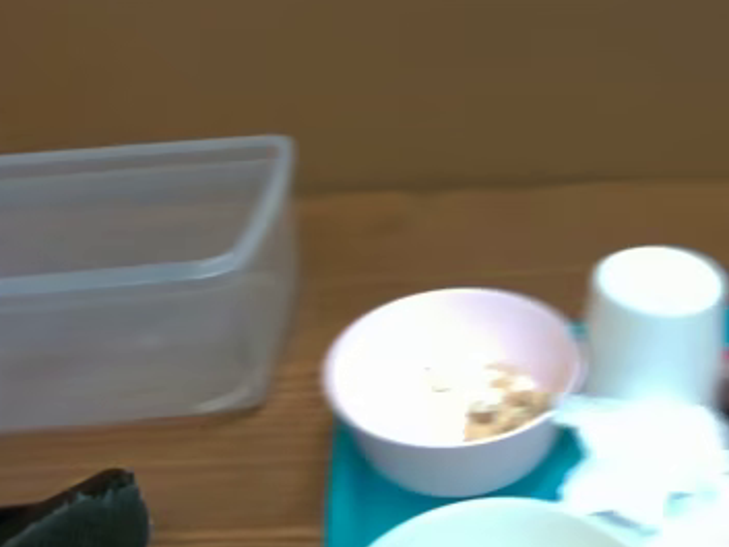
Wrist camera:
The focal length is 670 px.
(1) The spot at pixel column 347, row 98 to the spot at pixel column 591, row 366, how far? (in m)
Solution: Approximately 0.359 meters.
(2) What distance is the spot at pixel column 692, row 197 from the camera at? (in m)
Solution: Approximately 0.539 meters.
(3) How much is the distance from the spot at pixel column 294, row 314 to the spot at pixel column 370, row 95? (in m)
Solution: Approximately 0.212 meters.
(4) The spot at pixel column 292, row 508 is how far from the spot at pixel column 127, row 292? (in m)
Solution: Approximately 0.127 meters.
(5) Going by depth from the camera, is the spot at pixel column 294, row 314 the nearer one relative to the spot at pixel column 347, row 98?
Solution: Yes.
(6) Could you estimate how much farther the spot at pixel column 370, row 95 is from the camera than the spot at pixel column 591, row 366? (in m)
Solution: Approximately 0.281 meters.
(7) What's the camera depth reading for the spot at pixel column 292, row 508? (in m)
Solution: Approximately 0.318 meters.
